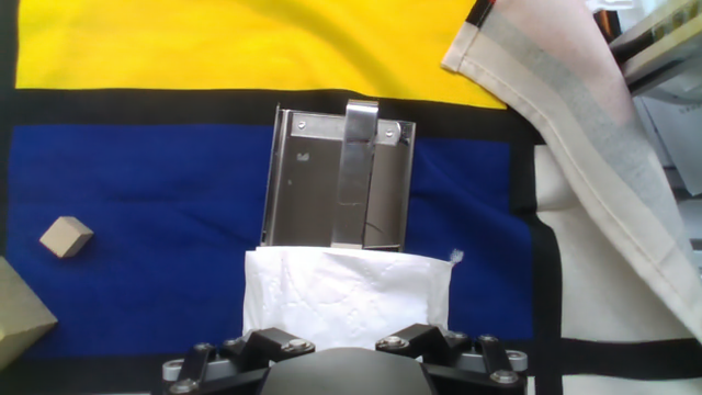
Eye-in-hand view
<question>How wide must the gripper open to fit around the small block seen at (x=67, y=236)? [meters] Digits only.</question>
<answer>0.023</answer>
